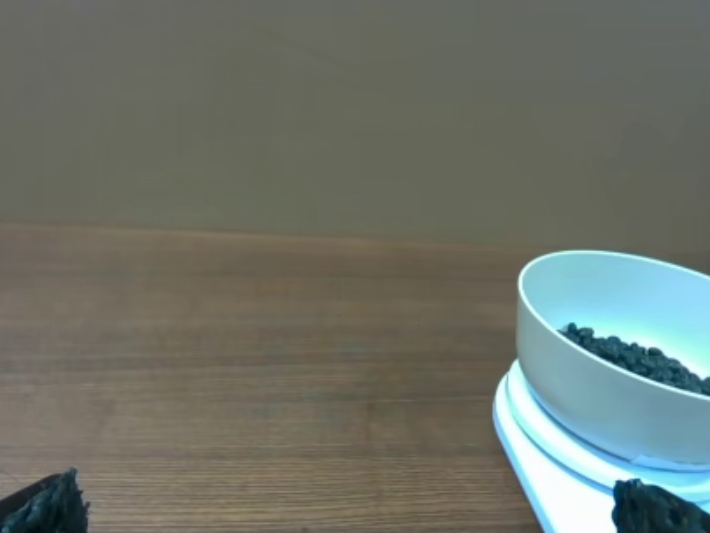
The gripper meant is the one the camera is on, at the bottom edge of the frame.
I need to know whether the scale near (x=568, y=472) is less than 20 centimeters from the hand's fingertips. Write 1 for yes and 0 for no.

0

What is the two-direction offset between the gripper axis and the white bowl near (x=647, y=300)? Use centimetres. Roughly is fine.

20 to the right and 10 down

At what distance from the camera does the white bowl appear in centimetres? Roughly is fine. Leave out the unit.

39

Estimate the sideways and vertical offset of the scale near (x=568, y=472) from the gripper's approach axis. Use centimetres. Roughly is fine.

11 to the right and 15 down

